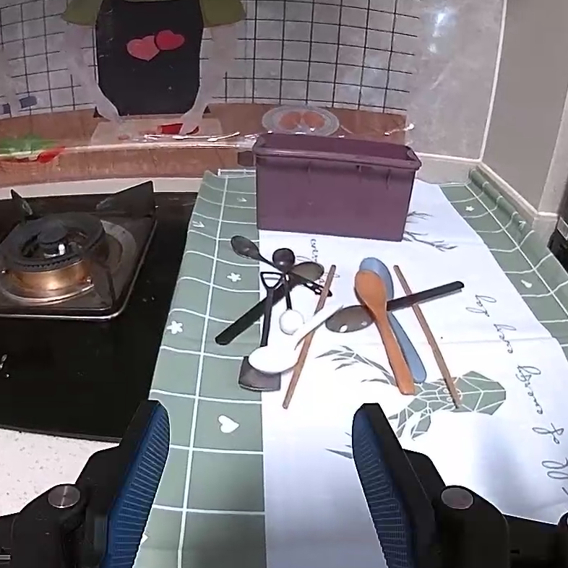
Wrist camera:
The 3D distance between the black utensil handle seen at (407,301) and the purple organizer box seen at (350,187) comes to 15 centimeters.
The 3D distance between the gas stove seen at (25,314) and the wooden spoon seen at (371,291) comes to 33 centimeters.
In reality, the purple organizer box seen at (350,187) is 18 centimeters wide.
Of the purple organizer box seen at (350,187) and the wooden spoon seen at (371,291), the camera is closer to the wooden spoon.
